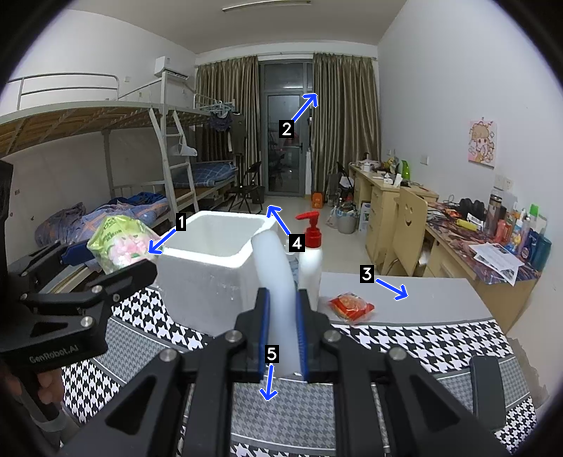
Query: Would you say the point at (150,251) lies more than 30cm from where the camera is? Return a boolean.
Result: false
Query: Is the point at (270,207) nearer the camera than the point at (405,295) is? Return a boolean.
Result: false
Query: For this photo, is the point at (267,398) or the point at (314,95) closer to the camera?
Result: the point at (267,398)
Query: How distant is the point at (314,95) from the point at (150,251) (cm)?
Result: 386.4cm
